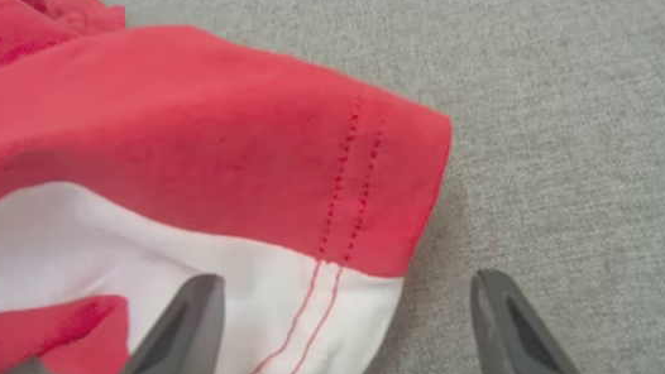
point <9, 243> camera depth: 13.9 centimeters
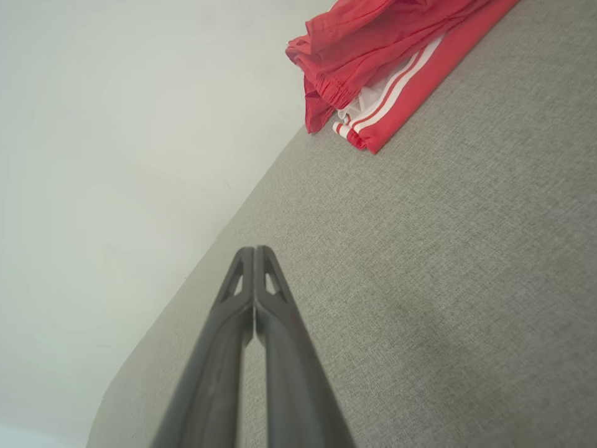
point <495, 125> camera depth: 21.3 centimeters
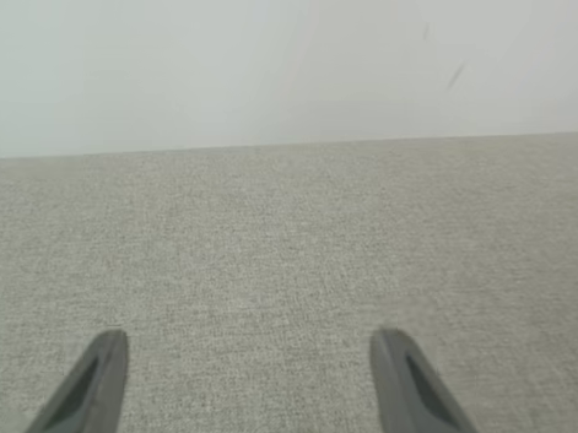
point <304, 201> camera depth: 29.1 centimeters
